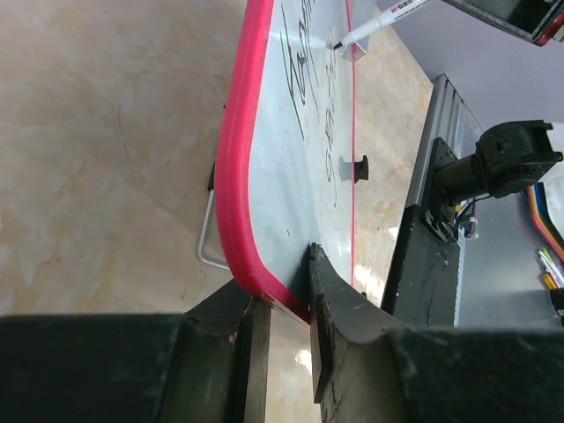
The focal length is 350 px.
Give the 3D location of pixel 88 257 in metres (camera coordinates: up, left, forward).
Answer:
(-0.028, 0.123, 0.211)

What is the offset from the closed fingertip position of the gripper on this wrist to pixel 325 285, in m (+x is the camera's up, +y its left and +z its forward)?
(-0.003, -0.011, -0.048)

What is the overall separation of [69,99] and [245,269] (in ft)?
0.73

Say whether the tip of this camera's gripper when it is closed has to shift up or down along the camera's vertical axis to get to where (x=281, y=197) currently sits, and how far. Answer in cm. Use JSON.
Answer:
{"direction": "up", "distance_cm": 2.3}

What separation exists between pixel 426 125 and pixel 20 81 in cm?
58.2

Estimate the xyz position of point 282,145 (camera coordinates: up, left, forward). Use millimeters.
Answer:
(21, 1, 107)

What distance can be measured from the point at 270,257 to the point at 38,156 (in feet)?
0.64

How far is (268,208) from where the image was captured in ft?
0.29

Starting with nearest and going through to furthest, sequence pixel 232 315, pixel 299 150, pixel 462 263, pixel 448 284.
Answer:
pixel 232 315 → pixel 299 150 → pixel 448 284 → pixel 462 263

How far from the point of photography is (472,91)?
72.5 cm

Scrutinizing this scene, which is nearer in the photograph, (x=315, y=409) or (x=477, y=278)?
(x=315, y=409)

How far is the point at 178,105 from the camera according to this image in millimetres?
281

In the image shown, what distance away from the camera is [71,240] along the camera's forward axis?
208 mm

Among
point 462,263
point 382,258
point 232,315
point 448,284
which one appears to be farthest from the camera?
point 462,263

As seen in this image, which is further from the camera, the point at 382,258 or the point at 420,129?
the point at 420,129

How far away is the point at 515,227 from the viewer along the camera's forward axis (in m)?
0.74

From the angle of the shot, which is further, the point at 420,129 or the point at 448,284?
the point at 420,129

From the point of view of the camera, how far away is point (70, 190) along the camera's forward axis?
0.21 metres

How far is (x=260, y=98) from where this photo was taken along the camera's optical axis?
83 millimetres

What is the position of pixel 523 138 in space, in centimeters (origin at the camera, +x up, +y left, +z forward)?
(9.3, -30.0, 43.0)

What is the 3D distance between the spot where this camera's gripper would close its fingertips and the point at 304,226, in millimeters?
19

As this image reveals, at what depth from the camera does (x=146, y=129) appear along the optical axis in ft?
0.85

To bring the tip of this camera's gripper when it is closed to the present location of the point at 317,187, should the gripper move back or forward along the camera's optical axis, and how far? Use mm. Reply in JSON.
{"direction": "forward", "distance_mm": 23}

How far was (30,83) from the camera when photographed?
0.715 feet

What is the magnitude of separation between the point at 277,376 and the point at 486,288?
44.4cm

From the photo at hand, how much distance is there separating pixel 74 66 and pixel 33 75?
0.087ft

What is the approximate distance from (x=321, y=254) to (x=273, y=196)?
0.05 meters
